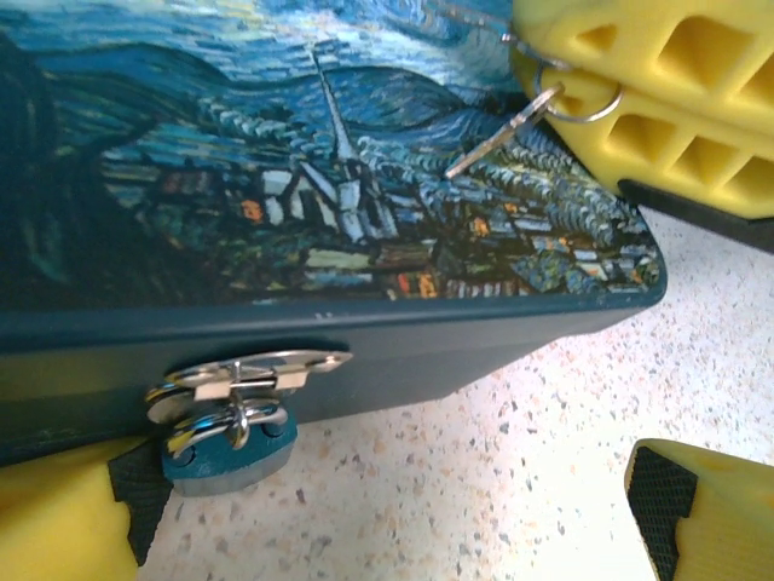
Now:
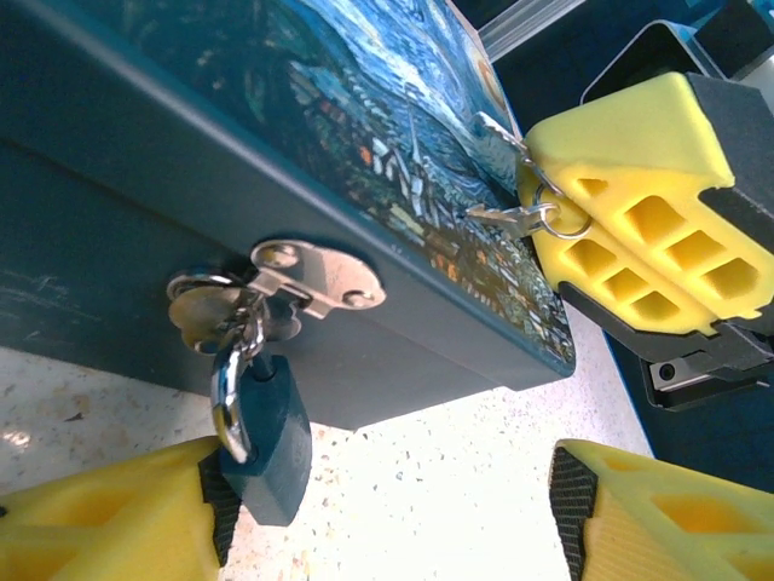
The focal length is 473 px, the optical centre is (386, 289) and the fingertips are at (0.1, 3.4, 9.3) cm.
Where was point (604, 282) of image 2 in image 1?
[676, 165]
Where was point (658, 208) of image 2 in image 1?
[710, 31]
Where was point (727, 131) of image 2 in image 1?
out of view
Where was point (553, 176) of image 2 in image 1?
[541, 46]
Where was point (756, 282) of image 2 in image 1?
out of view
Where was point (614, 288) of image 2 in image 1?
[698, 167]
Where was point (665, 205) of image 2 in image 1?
[714, 24]
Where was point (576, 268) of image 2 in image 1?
[631, 156]
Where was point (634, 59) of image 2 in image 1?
out of view
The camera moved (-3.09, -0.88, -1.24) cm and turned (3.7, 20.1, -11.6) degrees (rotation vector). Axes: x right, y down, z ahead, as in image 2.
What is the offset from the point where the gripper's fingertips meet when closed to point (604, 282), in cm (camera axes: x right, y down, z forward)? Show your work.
Same point in image 1: (676, 165)
Lens distortion: small
Without the rotation = (676, 165) rotated by (-3.7, -20.1, 11.6) degrees = (493, 248)
Disparity in x = 493 − 604 = -111 px
Pixels from centre = 493 − 386 = 107 px
Depth = (focal length × move right − pixels from centre × move ahead) ÷ disparity = (473 × (-3.09) − 107 × (-1.24)) ÷ (-111) = (-1461.57 − (-132.68)) ÷ (-111) = -1328.89 ÷ (-111) = 12.0 cm
Right of the camera = (x − centre x) × depth ÷ focal length = (604 − 386) × 12.0 ÷ 473 = 5.5 cm
Down from the camera = (y − centre y) × depth ÷ focal length = (282 − 289) × 12.0 ÷ 473 = -0.2 cm
Offset = (right, down, depth) − fingertips = (5.5, -0.2, 12.0) − (0.1, 3.4, 9.3) = (5.4, -3.6, 2.7) cm
If I closed now, would that point be between the fingertips? no
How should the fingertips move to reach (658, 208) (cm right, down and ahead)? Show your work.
Same point in image 1: (710, 31)
Lens distortion: small
Without the rotation = (710, 31) rotated by (-3.7, -20.1, 11.6) degrees = (535, 148)
Disparity in x = 535 − 658 = -123 px
Pixels from centre = 535 − 386 = 149 px
Depth = (focal length × move right − pixels from centre × move ahead) ÷ disparity = (473 × (-3.09) − 149 × (-1.24)) ÷ (-123) = (-1461.57 − (-184.76)) ÷ (-123) = -1276.81 ÷ (-123) = 10.4 cm
Right of the camera = (x − centre x) × depth ÷ focal length = (658 − 386) × 10.4 ÷ 473 = 6.0 cm
Down from the camera = (y − centre y) × depth ÷ focal length = (208 − 289) × 10.4 ÷ 473 = -1.8 cm
Offset = (right, down, depth) − fingertips = (6.0, -1.8, 10.4) − (0.1, 3.4, 9.3) = (5.9, -5.2, 1.1) cm
If I closed now, would that point be between the fingertips? no
